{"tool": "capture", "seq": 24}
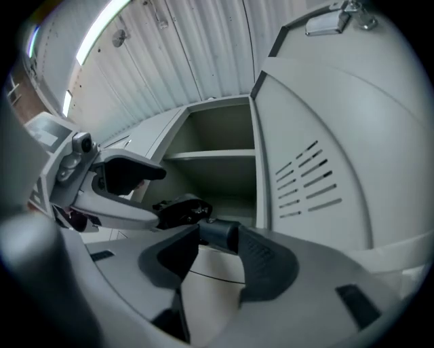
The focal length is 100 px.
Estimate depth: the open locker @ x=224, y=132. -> 43.0 cm.
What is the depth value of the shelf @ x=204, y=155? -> 25.9 cm.
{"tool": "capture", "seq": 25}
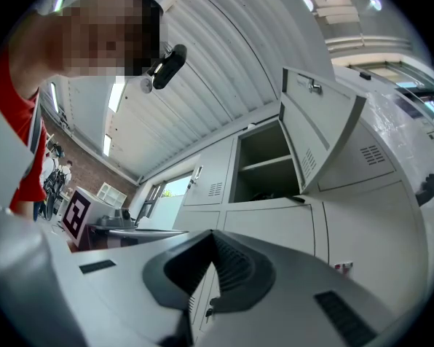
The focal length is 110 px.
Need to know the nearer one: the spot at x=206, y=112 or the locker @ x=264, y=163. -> The locker @ x=264, y=163.
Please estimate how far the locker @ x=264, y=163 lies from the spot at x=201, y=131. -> 169.2 cm.
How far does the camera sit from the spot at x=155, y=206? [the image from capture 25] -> 270.0 cm.
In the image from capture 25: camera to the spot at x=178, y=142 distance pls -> 224.7 cm.
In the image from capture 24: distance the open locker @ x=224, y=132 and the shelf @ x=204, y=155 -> 22.4 cm.
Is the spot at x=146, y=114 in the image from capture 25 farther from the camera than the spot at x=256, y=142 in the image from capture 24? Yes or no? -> Yes.
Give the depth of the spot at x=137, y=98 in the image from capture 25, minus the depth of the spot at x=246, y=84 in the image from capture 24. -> 43.7 cm.
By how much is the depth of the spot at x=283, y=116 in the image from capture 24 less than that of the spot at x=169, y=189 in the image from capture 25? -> 271.6 cm.
